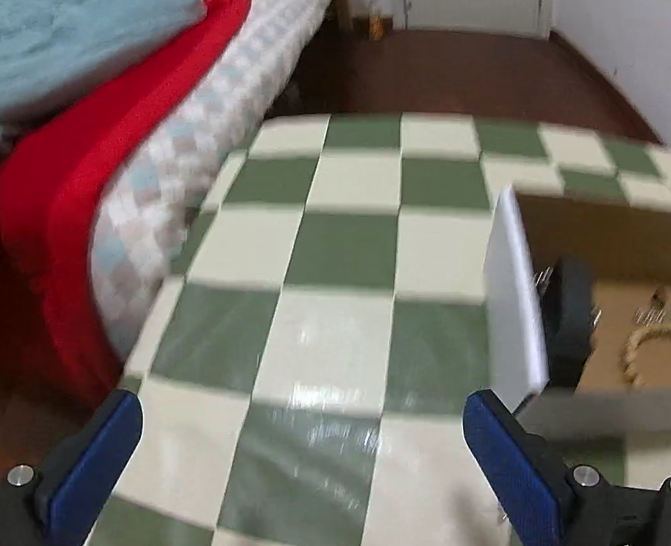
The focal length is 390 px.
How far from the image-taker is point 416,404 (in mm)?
206

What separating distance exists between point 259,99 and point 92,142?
10.13 inches

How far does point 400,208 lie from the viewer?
304mm

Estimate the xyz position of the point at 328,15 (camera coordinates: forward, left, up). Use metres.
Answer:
(1.893, 0.006, 1.468)

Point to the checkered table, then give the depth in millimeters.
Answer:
[335, 253], 281 millimeters

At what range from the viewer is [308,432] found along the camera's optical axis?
0.662ft

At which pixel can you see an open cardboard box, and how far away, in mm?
[511,291], 178 mm

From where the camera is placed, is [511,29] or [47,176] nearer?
[47,176]

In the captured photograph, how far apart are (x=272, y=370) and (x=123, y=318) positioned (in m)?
0.183

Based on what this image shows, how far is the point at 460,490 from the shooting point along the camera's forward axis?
0.172 m

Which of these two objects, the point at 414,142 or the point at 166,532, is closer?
the point at 166,532

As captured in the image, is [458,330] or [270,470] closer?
[270,470]

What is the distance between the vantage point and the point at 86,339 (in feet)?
1.099

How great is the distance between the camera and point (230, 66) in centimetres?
53.3

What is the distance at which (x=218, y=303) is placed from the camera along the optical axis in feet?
0.864

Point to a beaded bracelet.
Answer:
[664,355]

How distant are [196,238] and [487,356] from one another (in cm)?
23.6

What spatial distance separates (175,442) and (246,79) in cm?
50.8

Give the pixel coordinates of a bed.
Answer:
(93, 60)

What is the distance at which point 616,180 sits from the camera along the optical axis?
0.307 metres

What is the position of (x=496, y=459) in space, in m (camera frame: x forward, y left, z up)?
(0.087, -0.043, -0.048)
